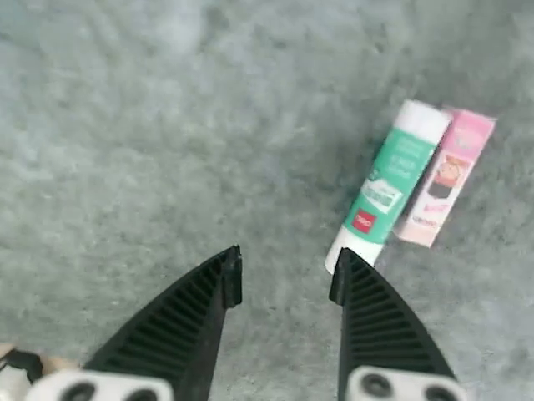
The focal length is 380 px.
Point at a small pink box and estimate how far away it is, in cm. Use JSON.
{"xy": [470, 129], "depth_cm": 16.0}
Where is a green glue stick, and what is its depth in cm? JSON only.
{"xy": [414, 137], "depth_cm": 15.7}
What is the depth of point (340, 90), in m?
0.166
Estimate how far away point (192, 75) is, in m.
0.161
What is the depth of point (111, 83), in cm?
16.0
